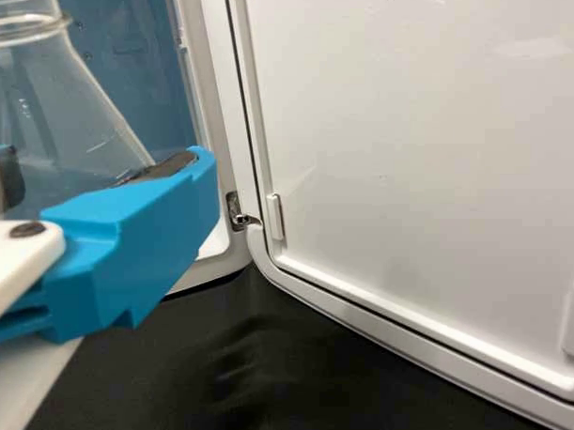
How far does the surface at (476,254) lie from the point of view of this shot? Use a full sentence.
In camera coordinates, the surface at (476,254) has a depth of 7.4 inches.
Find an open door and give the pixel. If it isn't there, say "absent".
(411,163)
